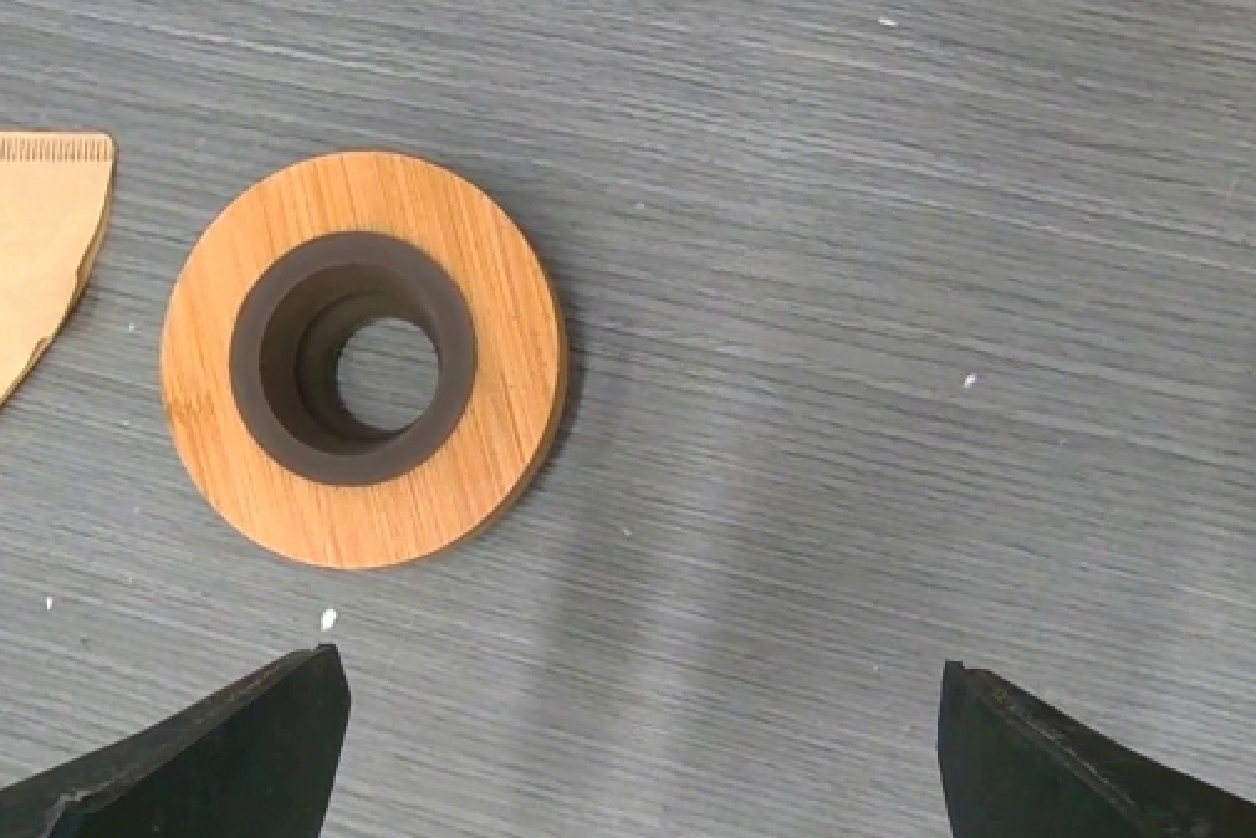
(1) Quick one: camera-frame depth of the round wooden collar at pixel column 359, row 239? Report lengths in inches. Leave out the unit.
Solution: 10.0
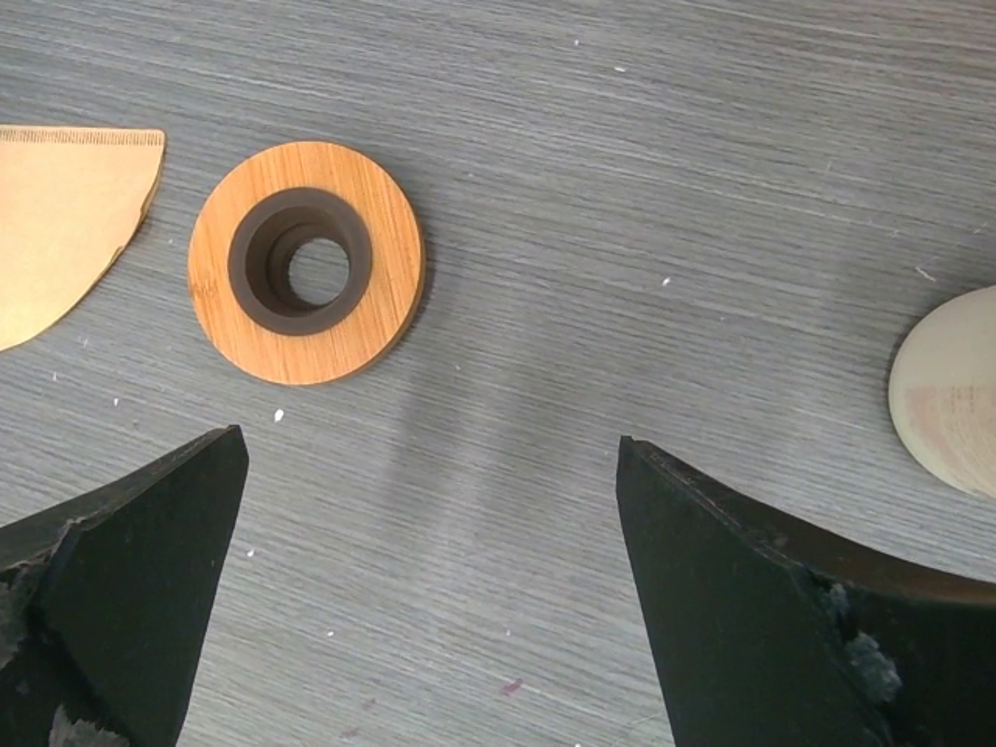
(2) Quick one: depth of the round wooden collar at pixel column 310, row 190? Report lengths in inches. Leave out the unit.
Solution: 10.7
